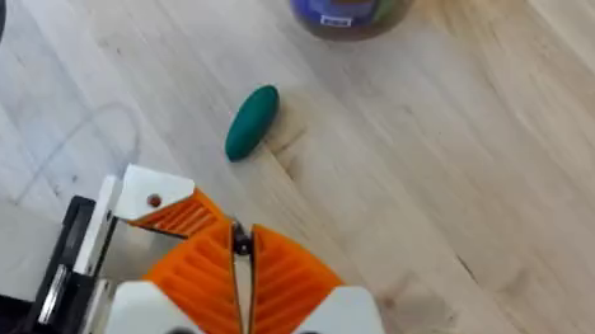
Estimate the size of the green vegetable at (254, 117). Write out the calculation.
Physical size ≈ 9.0 cm
Edges: (230, 158), (273, 87)
Size in the image = √((273 − 230)² + (158 − 87)²) = 83 px
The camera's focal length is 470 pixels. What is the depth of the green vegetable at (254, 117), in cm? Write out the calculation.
Depth = focal length × physical size / size in the image = 470 × 9.0 / 83 = 51.0 cm
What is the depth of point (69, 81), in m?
0.562
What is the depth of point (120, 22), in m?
0.565
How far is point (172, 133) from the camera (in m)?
0.535
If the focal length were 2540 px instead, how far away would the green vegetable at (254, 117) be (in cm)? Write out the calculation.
Depth = focal length × physical size / size in the image = 2540 × 9.0 / 83 = 275.4 cm
